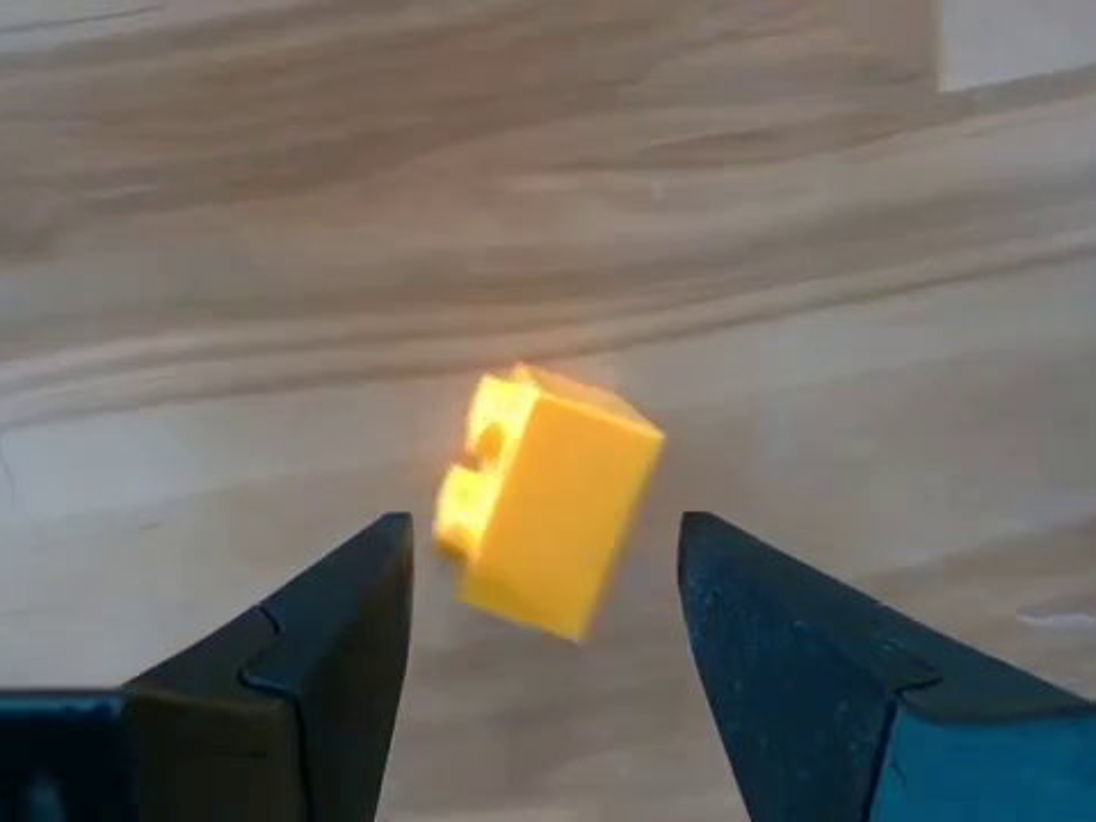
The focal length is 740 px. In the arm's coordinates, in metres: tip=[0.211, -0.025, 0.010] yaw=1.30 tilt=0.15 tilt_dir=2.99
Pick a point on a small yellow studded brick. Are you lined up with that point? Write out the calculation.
Small yellow studded brick: pixel (553, 526)
Going straight down, the gripper lands at: (555, 538)
Error right in the picture: about 0.000 m
Error up in the picture: about 0.004 m
Picture right, in the arm's axes = (cos(yaw), sin(yaw)) = (cos(1.30), sin(1.30)) = (0.267, 0.964)
Picture up, in the arm's axes = (-sin(yaw), cos(yaw)) = (-0.964, 0.267)
Move = error right * picture right + error up * picture up = 0.000 * (0.267, 0.964) + 0.004 * (-0.964, 0.267) = (-0.004, 0.001) m
Target = tip + move = (0.211, -0.025) + (-0.004, 0.001) = (0.207, -0.024) m
Distance to move = sqrt((-0.004)^2 + 0.001^2) = 0.004 m
Lined up (within 0.02 m)? 0.004 < 0.02, so yes
